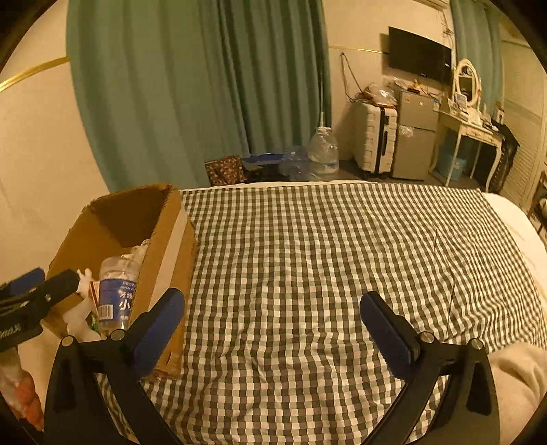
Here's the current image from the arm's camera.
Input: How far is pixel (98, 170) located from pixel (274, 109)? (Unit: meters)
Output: The distance from pixel (98, 170) to pixel (274, 109) is 1.617 m.
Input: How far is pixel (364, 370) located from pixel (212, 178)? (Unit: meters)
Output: The distance from pixel (364, 370) to pixel (212, 178) is 1.508 m.
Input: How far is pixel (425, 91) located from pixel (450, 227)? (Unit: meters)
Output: The distance from pixel (425, 91) to pixel (450, 227) is 1.797 m.
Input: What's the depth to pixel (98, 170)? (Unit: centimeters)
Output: The estimated depth of pixel (98, 170) from the camera is 44.7 cm.
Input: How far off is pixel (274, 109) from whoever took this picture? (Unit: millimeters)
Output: From where the picture was taken, pixel (274, 109) is about 1674 mm away.
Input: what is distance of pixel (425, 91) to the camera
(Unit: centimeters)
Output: The depth of pixel (425, 91) is 120.3 cm.
